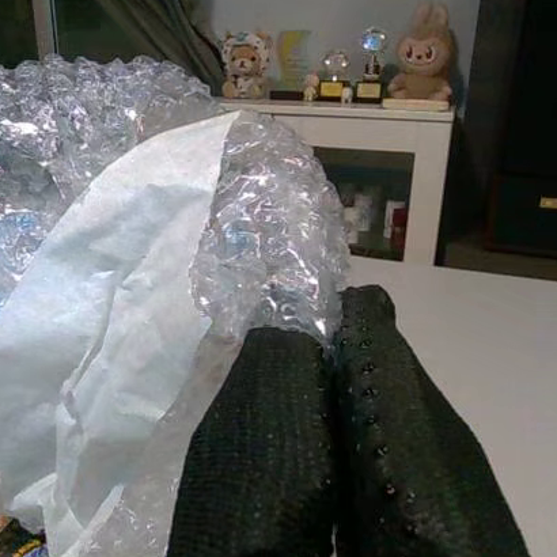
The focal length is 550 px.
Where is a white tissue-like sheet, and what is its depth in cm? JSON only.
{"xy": [80, 364], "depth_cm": 11.5}
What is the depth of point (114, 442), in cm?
11.0
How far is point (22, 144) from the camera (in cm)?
13.4
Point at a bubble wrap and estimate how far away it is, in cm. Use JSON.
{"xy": [8, 141], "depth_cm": 13.4}
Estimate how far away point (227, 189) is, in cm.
11.3
